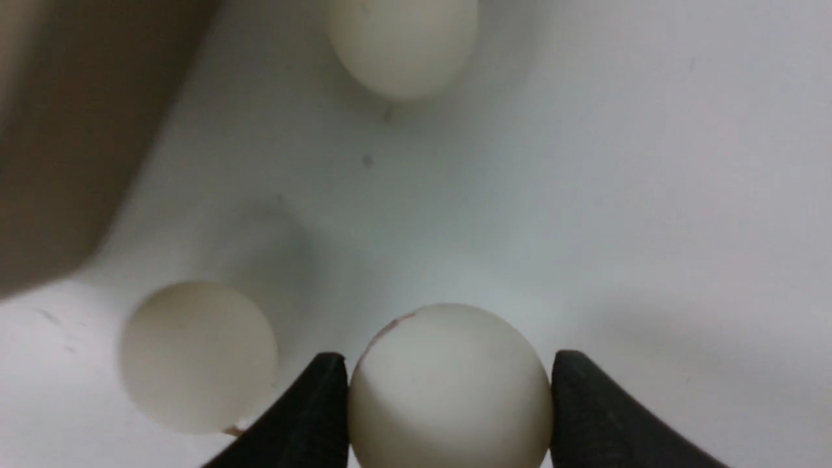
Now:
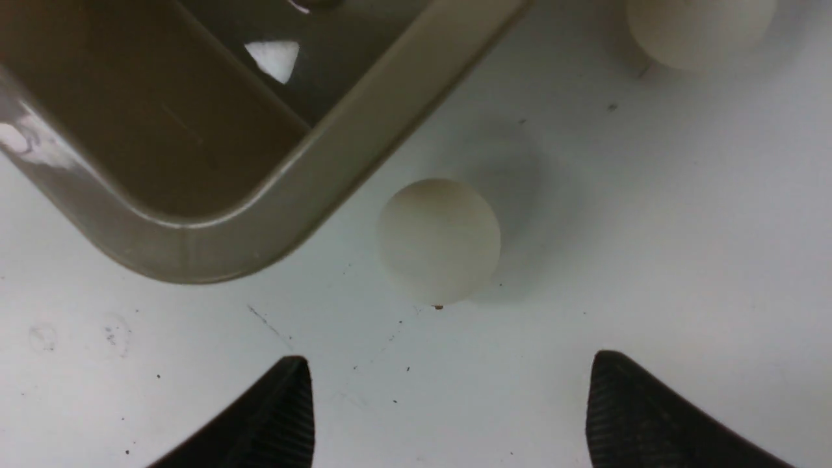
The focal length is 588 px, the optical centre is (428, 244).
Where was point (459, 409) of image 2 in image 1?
out of view
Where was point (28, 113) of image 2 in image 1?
out of view
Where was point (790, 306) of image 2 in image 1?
[612, 332]
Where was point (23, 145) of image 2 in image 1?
out of view
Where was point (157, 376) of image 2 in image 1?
out of view
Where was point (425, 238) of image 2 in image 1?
[157, 354]
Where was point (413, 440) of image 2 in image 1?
out of view
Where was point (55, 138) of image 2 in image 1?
out of view
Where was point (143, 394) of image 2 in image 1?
out of view
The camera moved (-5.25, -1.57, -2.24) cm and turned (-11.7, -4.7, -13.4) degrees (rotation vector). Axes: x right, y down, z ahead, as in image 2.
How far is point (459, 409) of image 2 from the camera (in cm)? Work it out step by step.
In image 1: out of view, so can't triangulate
Depth by eye ≈ 20.8 cm
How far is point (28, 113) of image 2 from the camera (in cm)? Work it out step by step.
In image 1: out of view, so can't triangulate
Depth by eye ≈ 12.4 cm
